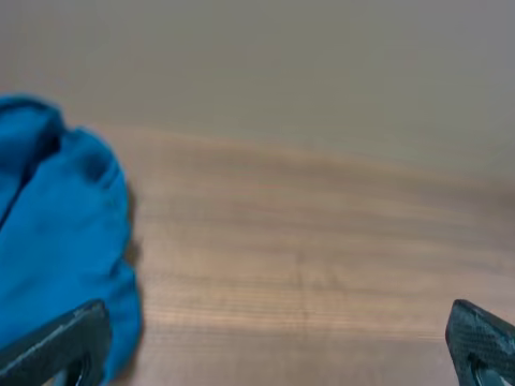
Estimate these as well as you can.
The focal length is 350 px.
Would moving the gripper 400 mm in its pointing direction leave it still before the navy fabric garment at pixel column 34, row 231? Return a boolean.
False
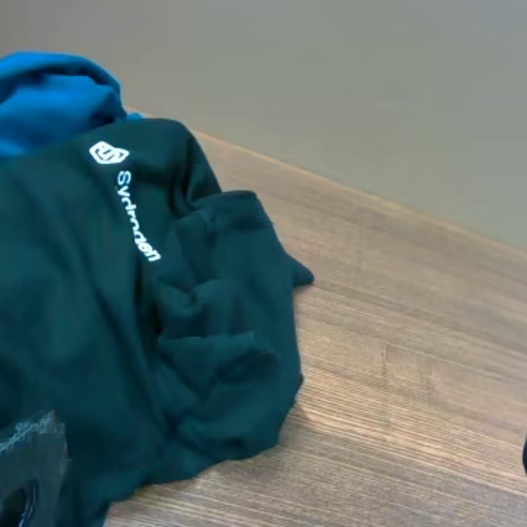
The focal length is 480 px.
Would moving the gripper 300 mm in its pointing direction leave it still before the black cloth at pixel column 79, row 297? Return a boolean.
False
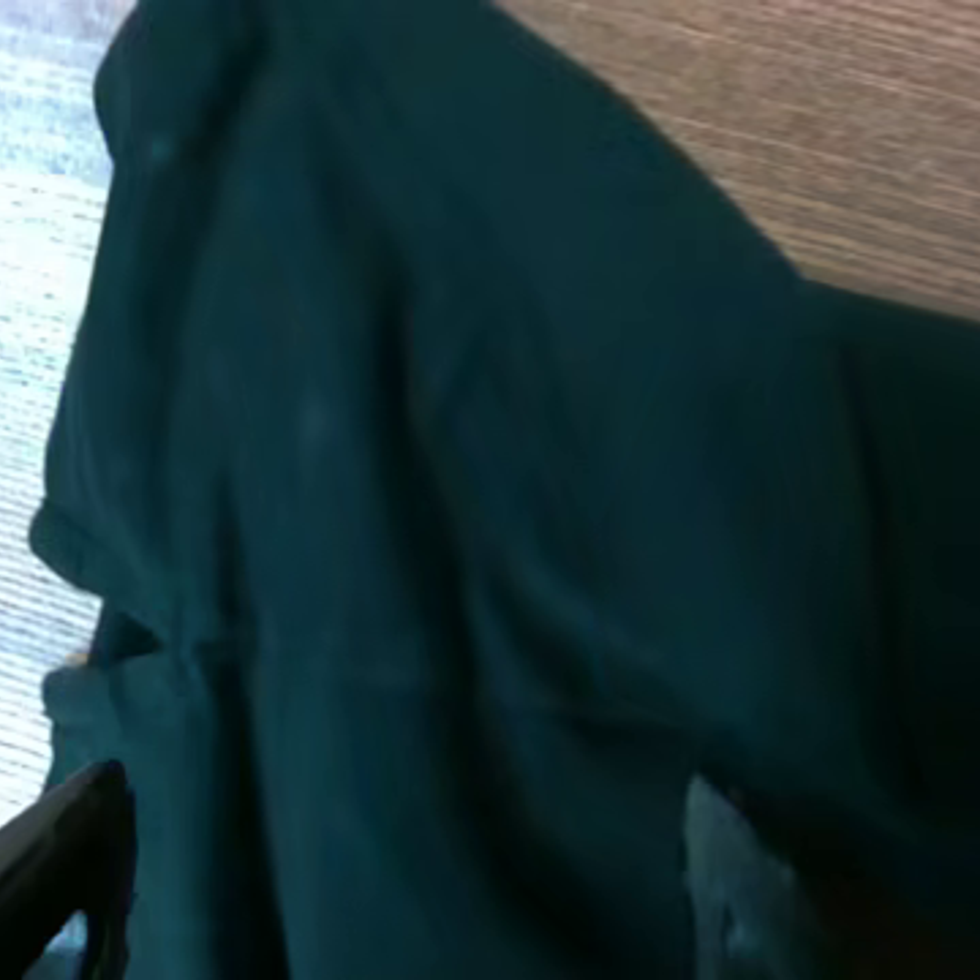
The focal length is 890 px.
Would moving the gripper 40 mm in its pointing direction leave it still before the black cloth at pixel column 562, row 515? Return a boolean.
True
